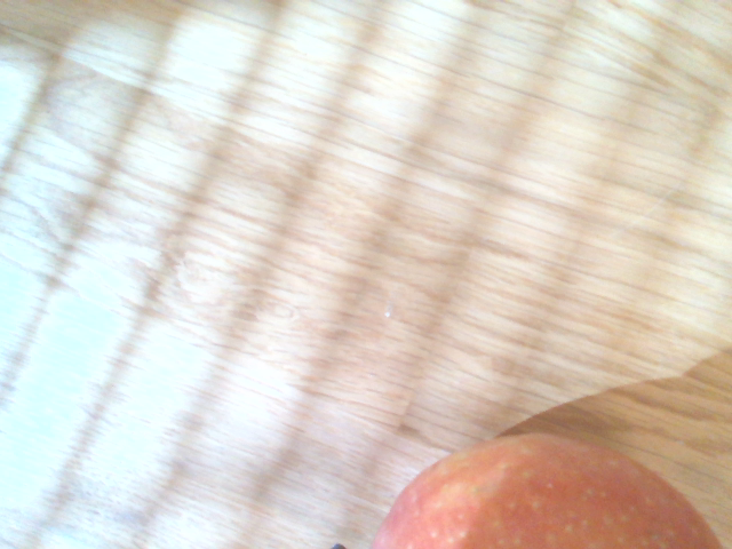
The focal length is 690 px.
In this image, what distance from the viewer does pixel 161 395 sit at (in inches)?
6.41

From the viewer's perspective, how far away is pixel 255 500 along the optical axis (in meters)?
0.162

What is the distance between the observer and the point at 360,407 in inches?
6.45

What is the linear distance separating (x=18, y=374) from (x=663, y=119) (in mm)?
164

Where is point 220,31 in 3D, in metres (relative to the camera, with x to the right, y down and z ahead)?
(-0.035, -0.057, 0.167)

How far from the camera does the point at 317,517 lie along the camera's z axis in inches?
6.40

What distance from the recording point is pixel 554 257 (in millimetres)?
167

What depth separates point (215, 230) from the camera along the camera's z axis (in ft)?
0.541

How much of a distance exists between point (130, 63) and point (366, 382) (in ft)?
0.309

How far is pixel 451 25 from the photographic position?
16.8 cm

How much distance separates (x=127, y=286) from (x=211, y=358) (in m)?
0.026

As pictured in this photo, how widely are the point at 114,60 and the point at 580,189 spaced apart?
0.378 ft

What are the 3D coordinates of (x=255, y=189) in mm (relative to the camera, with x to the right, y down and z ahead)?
(-27, -19, 165)

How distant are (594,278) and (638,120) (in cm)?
4.0

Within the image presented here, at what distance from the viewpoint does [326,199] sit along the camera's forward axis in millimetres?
166

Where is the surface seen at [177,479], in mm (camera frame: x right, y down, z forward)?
(-44, 49, 162)

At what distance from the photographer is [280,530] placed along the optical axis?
0.532 ft
